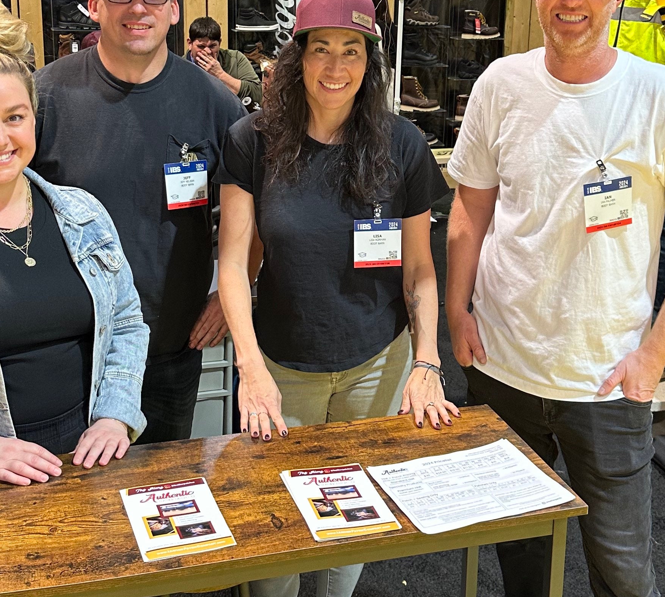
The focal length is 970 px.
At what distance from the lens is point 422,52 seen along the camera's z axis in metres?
7.66

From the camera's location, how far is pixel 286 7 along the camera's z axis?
7199mm

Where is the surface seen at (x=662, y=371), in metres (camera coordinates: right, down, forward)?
(0.68, 0.15, 2.02)

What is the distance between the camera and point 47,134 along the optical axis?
220 centimetres

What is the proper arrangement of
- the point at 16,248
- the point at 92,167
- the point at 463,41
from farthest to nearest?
1. the point at 463,41
2. the point at 92,167
3. the point at 16,248

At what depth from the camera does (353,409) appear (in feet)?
7.39

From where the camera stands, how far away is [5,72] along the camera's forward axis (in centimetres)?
179

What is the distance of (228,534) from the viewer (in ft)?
5.26

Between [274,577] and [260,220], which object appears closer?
[274,577]

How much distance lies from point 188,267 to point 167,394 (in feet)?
1.06

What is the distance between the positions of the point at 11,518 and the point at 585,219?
47.6 inches

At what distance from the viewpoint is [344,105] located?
205cm

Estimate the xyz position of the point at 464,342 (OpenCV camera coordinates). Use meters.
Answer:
(0.30, 0.10, 2.22)

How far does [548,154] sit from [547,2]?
11.8 inches

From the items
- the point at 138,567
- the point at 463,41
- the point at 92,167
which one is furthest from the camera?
the point at 463,41

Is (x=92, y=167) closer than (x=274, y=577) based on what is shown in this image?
No

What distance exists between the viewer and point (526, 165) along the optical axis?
1.99 metres

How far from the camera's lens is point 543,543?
89.0 inches

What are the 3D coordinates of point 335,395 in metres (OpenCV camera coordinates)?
(0.01, 0.22, 2.24)

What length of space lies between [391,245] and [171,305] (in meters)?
0.57

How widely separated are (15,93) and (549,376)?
4.01 feet

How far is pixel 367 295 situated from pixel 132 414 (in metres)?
0.57
